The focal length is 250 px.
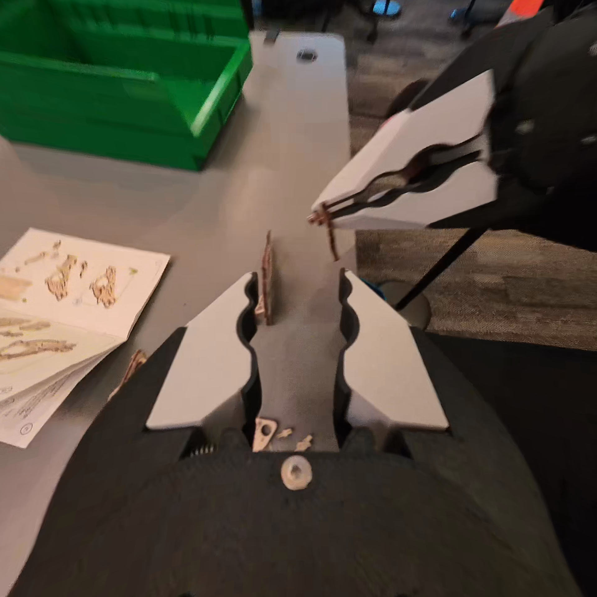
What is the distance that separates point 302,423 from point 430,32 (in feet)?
9.71

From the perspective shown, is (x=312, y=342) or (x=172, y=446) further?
(x=312, y=342)

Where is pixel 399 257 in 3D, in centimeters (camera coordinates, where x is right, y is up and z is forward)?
(43.1, 17.6, 107.1)

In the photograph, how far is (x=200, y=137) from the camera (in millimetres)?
266

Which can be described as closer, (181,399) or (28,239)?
(181,399)

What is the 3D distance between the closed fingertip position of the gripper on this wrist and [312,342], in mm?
91

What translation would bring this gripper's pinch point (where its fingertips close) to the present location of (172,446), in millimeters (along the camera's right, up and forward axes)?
(-29, -49, -95)

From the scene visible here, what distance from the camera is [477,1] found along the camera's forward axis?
2.18 metres

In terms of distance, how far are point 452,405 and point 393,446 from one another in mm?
19

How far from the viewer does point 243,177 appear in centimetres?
30.7

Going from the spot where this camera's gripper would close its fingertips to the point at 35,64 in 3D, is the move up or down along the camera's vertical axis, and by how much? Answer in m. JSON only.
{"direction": "up", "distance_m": 0.187}

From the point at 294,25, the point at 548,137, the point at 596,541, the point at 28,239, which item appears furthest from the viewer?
the point at 294,25

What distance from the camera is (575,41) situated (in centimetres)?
11.6

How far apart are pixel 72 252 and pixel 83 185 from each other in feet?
0.33

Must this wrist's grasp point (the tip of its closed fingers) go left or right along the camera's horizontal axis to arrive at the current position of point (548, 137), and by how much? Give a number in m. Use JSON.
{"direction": "right", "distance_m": 0.131}

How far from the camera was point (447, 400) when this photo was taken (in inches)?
2.62

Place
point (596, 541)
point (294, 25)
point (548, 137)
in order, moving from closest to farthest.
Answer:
point (548, 137)
point (596, 541)
point (294, 25)

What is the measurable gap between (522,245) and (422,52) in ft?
5.59

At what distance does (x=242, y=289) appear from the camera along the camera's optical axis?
0.372ft

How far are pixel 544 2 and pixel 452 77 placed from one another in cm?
228.9

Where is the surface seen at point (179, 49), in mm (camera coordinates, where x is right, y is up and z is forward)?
(-167, 350, 352)

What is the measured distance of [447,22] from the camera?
2.02m

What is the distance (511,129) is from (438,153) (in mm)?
34

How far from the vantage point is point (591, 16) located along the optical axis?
4.48 inches

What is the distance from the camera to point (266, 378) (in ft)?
0.69

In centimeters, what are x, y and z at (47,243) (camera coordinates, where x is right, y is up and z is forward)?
(-26.1, 5.7, 26.0)

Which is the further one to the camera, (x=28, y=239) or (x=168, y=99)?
(x=28, y=239)
